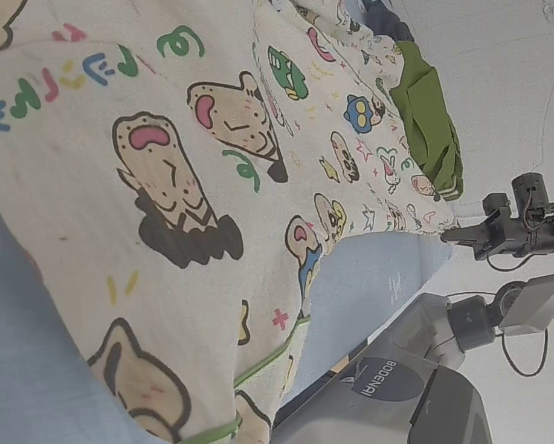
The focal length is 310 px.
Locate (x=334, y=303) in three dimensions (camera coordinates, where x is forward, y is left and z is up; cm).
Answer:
(25.1, -4.8, -6.5)

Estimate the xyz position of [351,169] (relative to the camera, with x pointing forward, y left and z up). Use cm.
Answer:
(28.9, -6.7, 4.8)

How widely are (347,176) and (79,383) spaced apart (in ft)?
0.809

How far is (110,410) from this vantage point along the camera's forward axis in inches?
3.70

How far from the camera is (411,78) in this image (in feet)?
1.826

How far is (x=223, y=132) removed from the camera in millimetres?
144

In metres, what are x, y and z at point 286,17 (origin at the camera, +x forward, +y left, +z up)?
(0.277, -0.015, 0.189)

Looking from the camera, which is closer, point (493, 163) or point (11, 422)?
point (11, 422)

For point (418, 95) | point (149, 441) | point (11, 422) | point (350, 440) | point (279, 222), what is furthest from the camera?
point (418, 95)

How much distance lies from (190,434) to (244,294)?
0.190 feet

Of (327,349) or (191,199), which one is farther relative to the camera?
(327,349)

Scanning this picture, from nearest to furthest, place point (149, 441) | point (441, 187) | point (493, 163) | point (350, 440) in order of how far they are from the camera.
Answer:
point (149, 441), point (350, 440), point (441, 187), point (493, 163)

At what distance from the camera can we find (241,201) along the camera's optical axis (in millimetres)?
132

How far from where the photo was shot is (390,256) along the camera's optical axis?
0.390 meters

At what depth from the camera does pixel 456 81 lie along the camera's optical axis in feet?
3.282

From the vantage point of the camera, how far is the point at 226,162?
0.446 ft

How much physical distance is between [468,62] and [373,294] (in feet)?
3.434

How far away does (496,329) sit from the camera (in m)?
0.444

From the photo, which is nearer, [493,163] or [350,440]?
[350,440]

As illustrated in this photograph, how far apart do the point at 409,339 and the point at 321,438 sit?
0.248m

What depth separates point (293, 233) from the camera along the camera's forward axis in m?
0.158

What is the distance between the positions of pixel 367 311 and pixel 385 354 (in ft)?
0.165

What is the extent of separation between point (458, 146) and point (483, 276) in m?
0.463
